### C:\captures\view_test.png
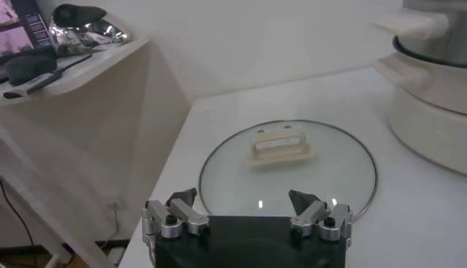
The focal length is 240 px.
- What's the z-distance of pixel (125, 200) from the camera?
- roughly 103.1 cm
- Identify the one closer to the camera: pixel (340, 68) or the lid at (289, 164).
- the lid at (289, 164)
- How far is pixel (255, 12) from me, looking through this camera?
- roughly 59.2 cm
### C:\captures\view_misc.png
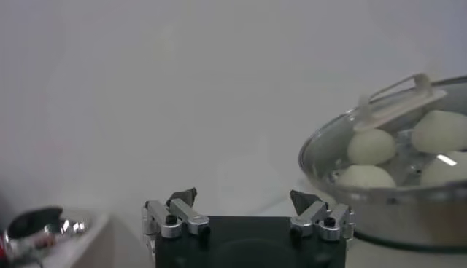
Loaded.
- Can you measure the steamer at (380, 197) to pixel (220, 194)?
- roughly 48.8 cm
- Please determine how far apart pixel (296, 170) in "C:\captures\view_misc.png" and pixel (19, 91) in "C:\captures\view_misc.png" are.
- roughly 72.8 cm
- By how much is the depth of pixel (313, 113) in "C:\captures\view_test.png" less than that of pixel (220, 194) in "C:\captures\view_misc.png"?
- 15.3 cm
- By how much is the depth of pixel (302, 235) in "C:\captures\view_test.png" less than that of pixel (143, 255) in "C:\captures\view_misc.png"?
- 55.1 cm
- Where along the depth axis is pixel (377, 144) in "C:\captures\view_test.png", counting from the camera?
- roughly 39.5 cm
